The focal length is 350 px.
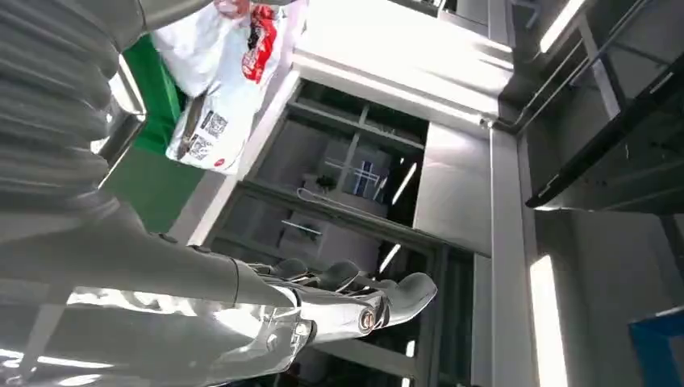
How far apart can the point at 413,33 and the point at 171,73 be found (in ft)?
12.055

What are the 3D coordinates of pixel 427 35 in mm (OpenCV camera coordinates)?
(875, -1662, 3604)

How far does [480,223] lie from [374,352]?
1485mm

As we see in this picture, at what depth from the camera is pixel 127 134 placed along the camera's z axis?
0.442m

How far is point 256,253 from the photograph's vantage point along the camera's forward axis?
9.357 ft

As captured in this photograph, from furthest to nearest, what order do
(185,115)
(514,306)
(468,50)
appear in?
1. (468,50)
2. (514,306)
3. (185,115)

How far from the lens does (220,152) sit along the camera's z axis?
1.772ft

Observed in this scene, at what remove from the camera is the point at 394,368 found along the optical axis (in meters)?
2.459

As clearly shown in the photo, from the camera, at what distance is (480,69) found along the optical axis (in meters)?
3.598

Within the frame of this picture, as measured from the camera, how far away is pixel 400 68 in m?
3.646

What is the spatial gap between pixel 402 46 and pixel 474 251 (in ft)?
7.197

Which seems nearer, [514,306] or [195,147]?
[195,147]

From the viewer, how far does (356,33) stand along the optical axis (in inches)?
142.97

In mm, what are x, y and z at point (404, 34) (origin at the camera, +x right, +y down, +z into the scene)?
(635, -1684, 3618)

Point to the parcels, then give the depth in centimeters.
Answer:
(221, 72), 46.6 centimeters

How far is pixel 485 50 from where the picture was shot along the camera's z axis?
11.783 feet

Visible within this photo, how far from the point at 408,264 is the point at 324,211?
877mm

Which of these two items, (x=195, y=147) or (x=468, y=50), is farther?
(x=468, y=50)
